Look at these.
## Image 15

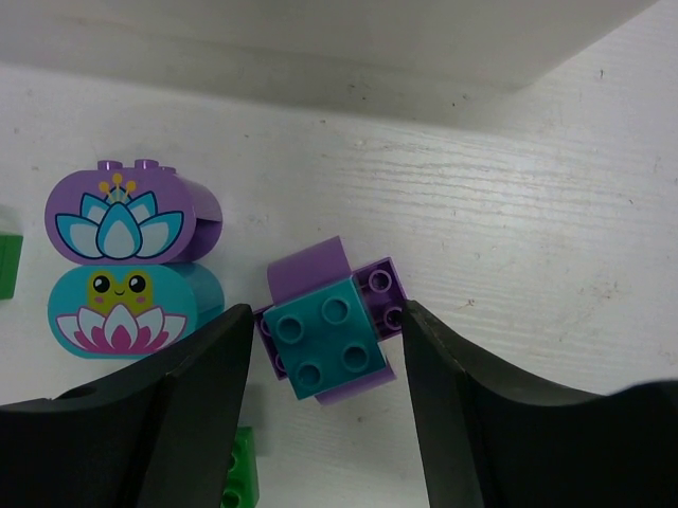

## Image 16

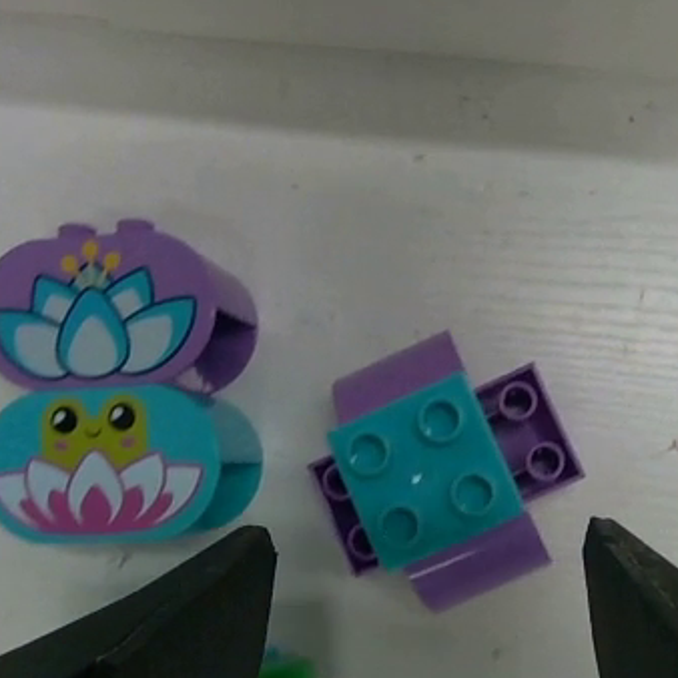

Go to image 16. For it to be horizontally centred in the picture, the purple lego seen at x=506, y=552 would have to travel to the left.
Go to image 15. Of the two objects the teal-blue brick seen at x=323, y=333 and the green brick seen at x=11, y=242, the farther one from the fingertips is the green brick.
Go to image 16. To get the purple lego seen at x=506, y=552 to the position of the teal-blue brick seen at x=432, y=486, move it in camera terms 2 cm to the left, 2 cm up and 2 cm back.
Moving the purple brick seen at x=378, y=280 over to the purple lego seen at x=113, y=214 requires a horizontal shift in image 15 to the left.
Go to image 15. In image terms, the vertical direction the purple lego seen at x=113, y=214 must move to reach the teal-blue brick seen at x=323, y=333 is down.
